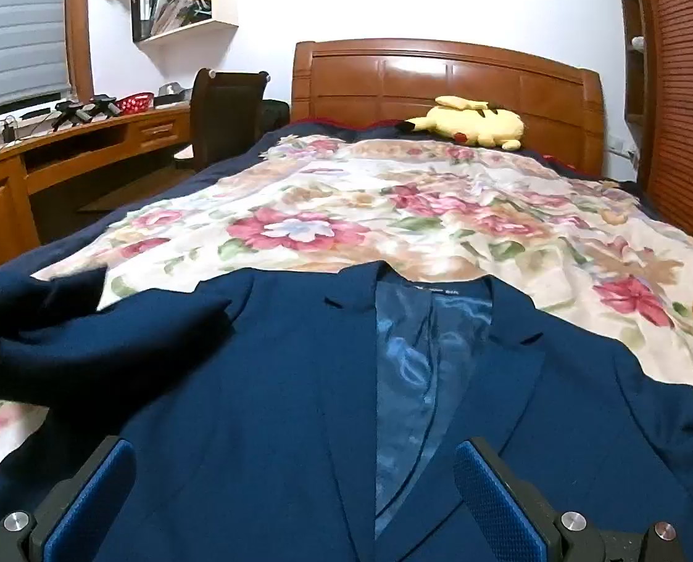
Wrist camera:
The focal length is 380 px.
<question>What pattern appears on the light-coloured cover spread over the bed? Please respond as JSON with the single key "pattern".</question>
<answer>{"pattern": "floral"}</answer>
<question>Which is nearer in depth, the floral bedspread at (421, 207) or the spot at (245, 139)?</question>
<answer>The floral bedspread at (421, 207) is closer to the camera.</answer>
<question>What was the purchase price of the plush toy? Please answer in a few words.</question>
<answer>The photo cannot tell.</answer>
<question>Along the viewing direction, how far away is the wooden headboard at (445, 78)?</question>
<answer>Approximately 140.1 cm.</answer>
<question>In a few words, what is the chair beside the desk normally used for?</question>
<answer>Sitting on.</answer>
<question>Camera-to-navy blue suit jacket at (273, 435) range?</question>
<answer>Depth: 21.8 cm.</answer>
